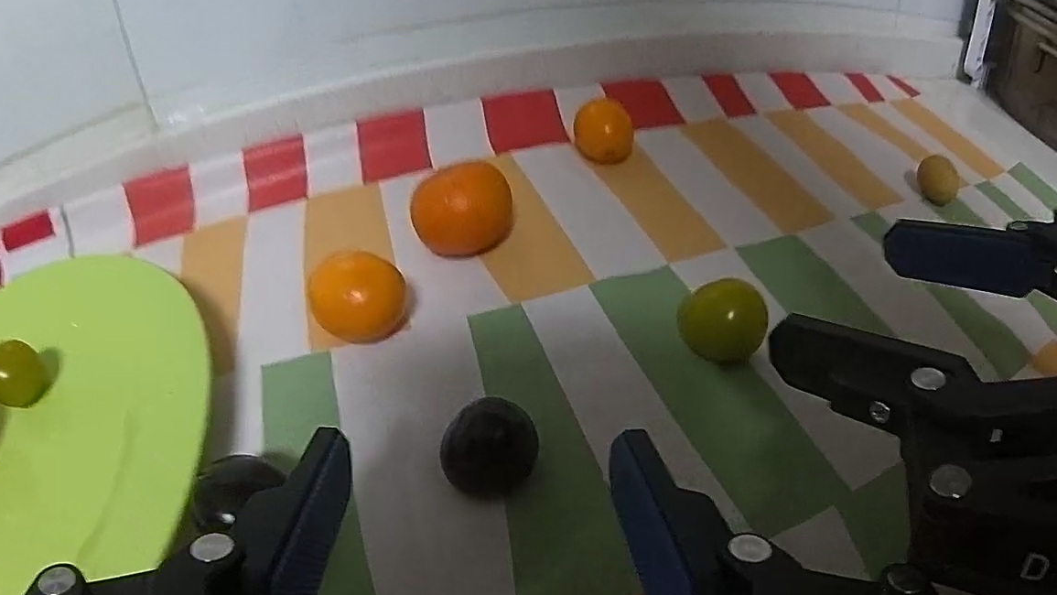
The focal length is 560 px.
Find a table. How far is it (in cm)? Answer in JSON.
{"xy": [561, 556], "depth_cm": 13.8}
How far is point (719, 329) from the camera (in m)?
0.172
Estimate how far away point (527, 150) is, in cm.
29.2
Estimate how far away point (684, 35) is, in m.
0.315
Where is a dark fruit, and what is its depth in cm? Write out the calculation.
Pixel: (487, 445)
Opposite edges: (455, 489), (523, 410)
Apparent size = √((523 - 455)² + (489 - 410)²) = 104 px
Actual size ≈ 2.8 cm
Distance = focal length · actual size / apparent size = 560 · 2.8 / 104 = 15.1 cm
